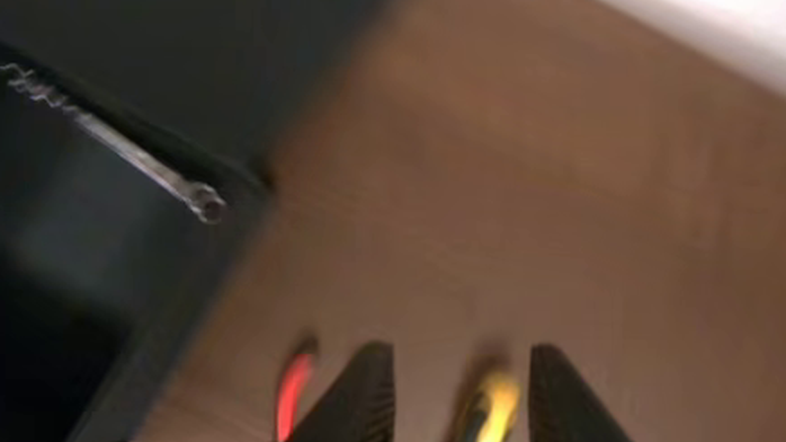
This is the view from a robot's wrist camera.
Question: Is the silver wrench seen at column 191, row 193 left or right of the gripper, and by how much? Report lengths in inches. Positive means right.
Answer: -7.2

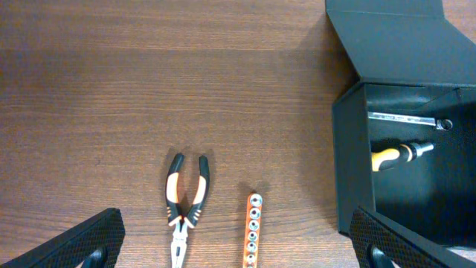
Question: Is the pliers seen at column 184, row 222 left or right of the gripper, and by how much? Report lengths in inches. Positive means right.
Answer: -2.7

